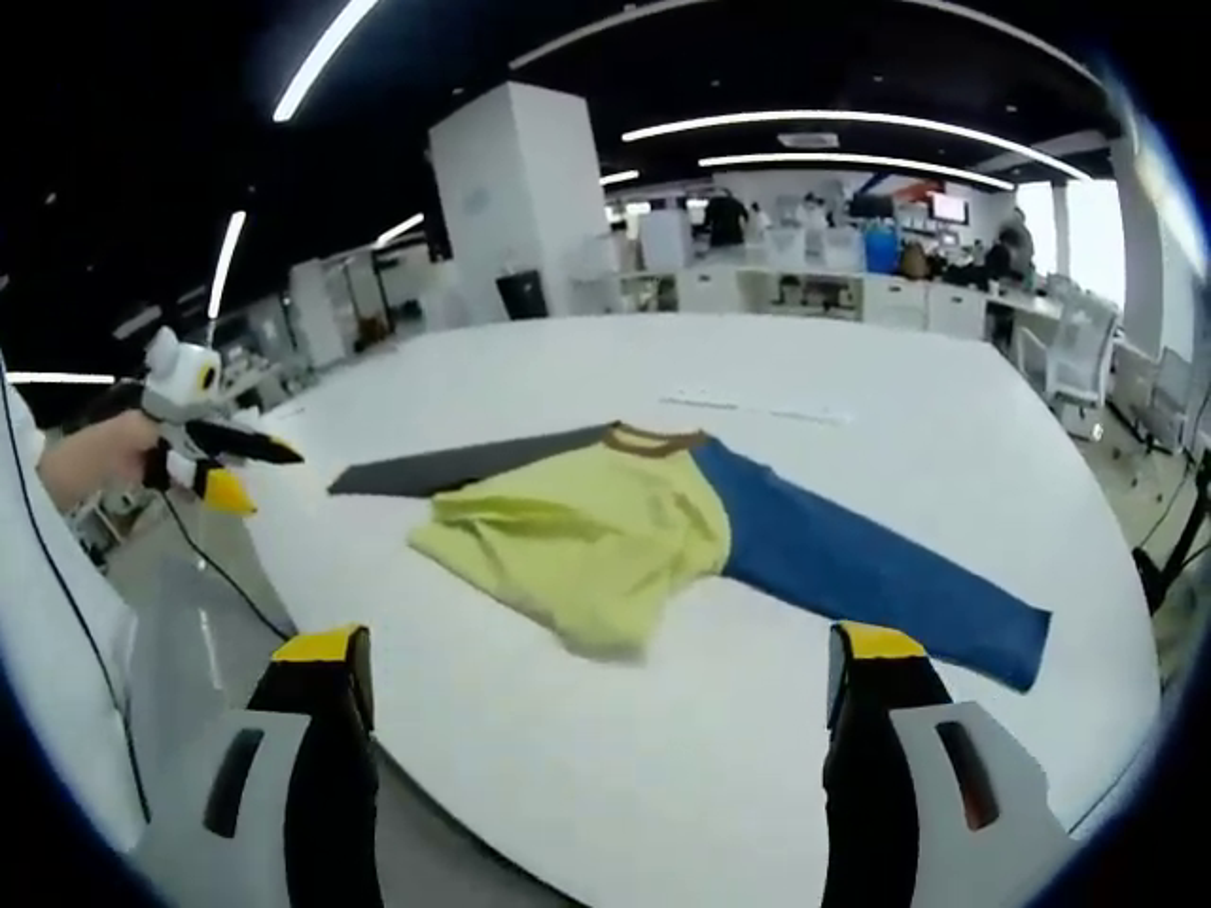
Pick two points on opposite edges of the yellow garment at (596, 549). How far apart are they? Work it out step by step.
Actual size ≈ 23.2 cm
Edge pixels: (486, 591), (720, 503)
Apparent size = sqrt((720 - 486)^2 + (591 - 503)^2) = 250 px
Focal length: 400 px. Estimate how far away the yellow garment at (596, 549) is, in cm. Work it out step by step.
Depth = focal length * actual size / apparent size = 400 * 23.2 / 250 = 37.1 cm
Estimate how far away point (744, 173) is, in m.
5.049
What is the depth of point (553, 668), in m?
0.256
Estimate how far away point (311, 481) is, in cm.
60.7
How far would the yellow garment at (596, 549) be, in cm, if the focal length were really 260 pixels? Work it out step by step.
Depth = focal length * actual size / apparent size = 260 * 23.2 / 250 = 24.1 cm
